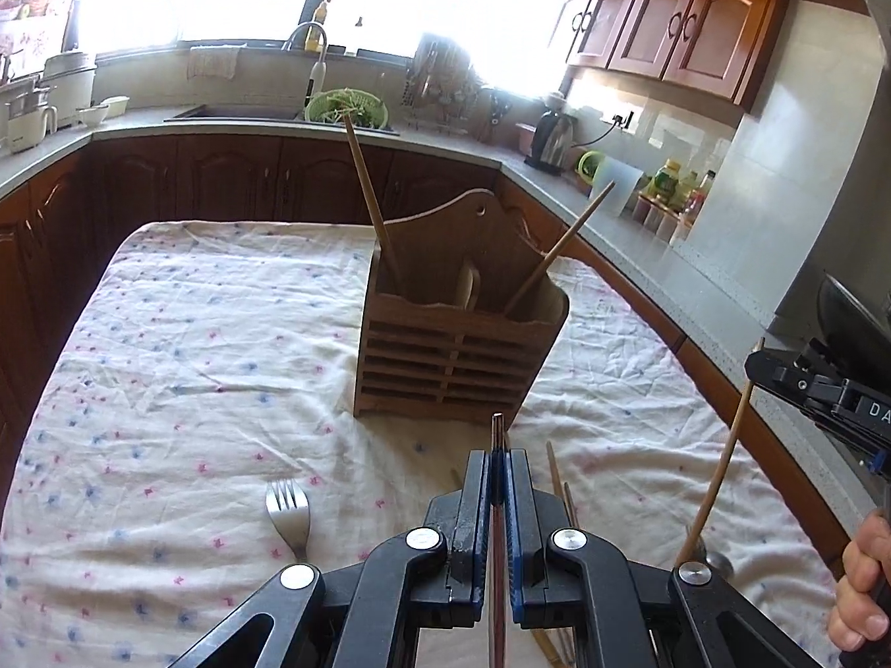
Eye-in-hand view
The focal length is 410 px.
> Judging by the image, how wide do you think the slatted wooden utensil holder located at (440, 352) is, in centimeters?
roughly 14.7 centimeters
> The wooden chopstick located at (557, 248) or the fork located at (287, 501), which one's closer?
the fork
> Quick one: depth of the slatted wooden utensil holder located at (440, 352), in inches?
roughly 11.9 inches
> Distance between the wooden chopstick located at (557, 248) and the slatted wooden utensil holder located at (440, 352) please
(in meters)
roughly 0.133 meters
